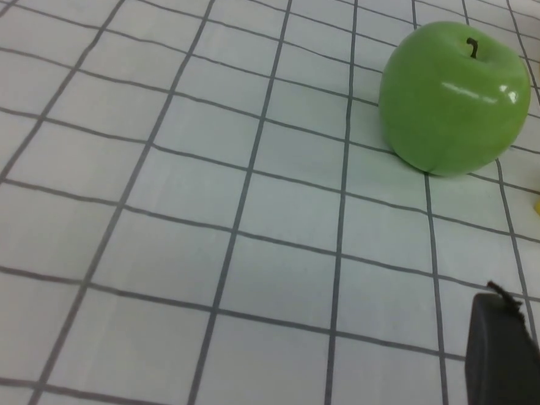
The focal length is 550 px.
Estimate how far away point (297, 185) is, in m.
0.27
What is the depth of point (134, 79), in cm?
28.7
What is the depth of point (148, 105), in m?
0.28
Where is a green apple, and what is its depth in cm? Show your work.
Location: (454, 89)
Edges: (413, 165), (489, 36)
Span in the image = sqrt((489 - 413)^2 + (165 - 36)^2) = 150 px
Physical span ≈ 7.7 cm
Distance = focal length * physical span / span in the image = 550 * 7.7 / 150 = 28.2 cm
